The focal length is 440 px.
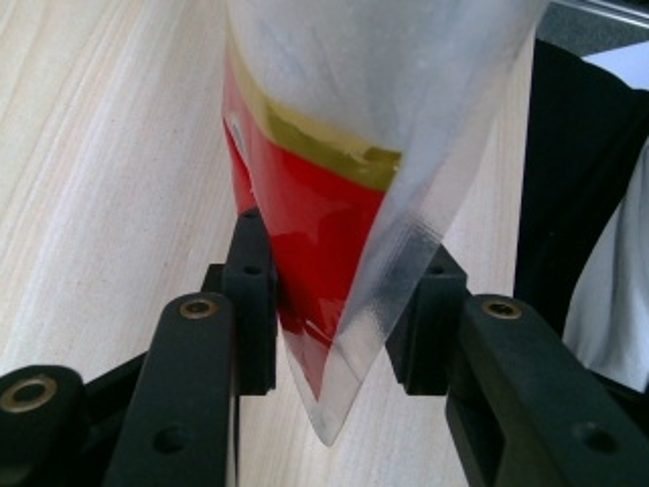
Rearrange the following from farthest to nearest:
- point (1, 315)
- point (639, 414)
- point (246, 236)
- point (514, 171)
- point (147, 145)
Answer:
point (514, 171) > point (147, 145) > point (1, 315) > point (246, 236) > point (639, 414)

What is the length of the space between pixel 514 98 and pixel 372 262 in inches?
8.19

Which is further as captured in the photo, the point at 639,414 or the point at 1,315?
the point at 1,315

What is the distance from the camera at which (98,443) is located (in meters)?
0.059

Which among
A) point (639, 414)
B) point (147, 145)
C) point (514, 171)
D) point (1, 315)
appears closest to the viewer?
point (639, 414)

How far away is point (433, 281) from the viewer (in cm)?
8.2

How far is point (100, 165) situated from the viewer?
196 millimetres

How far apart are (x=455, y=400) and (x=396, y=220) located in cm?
3.7

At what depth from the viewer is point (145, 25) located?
0.222 meters

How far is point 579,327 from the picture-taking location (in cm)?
26.3

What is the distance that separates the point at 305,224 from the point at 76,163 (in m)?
0.167

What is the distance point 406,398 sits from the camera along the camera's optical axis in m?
0.186

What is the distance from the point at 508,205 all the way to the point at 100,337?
195 mm

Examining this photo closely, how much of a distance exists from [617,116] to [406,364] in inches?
14.04

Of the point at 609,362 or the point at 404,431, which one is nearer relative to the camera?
the point at 404,431

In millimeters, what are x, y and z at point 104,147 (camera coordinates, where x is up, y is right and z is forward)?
(45, -103, 199)

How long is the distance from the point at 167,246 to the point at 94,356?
5.3 cm

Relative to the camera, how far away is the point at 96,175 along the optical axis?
0.194m

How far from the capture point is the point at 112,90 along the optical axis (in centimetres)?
20.8

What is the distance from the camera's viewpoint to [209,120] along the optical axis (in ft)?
0.691

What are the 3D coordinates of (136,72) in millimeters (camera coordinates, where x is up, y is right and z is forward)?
(85, -94, 213)

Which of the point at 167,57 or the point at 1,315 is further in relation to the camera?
the point at 167,57

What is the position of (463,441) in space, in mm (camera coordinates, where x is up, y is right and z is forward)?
(-33, 23, 75)
